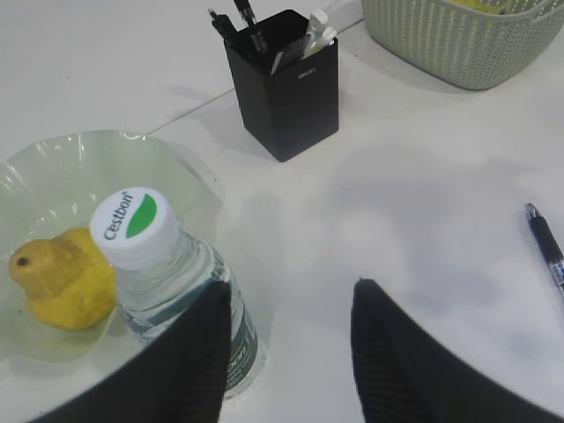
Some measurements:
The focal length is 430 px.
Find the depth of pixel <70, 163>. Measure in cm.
Its depth is about 40.4 cm.
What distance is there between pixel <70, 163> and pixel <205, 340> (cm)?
I'd say 36.7 cm.
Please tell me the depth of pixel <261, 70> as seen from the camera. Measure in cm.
35.3 cm or so.
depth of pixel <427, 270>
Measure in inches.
Somewhere near 13.4 in.
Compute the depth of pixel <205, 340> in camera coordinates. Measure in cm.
Around 9.0 cm.
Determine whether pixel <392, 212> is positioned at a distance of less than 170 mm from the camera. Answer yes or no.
no
